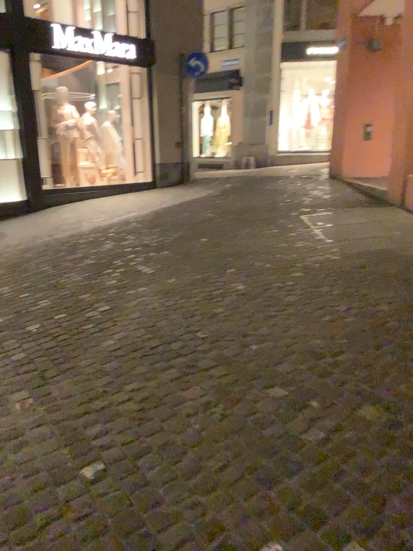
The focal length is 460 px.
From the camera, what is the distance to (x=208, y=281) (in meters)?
3.92

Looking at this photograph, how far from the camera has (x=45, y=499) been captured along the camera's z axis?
1730mm

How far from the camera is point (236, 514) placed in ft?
5.18

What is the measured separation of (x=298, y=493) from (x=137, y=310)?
2.08 m

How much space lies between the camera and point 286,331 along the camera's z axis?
288 cm

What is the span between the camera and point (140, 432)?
6.75 ft

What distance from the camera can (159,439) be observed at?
6.56ft

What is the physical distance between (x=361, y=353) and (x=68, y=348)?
181 centimetres

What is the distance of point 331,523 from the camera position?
151 cm

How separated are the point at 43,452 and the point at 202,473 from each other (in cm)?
73

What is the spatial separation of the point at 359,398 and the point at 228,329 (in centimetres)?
105

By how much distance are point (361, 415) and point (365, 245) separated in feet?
9.28

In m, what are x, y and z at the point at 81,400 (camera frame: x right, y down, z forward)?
(-0.64, 0.68, 2.35)

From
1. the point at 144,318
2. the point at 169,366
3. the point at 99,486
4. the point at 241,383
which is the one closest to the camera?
the point at 99,486

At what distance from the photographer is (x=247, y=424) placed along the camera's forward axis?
204 centimetres

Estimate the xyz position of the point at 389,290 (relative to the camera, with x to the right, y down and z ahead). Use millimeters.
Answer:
(1364, 157, 3379)

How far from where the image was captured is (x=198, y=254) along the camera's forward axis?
479 cm

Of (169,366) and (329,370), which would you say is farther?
(169,366)

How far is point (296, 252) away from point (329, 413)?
2629mm

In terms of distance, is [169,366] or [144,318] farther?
[144,318]

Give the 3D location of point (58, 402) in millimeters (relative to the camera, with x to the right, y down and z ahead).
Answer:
(-765, 689, 2359)

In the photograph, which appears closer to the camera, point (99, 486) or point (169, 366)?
point (99, 486)

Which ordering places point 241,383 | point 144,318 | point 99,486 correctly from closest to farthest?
point 99,486, point 241,383, point 144,318
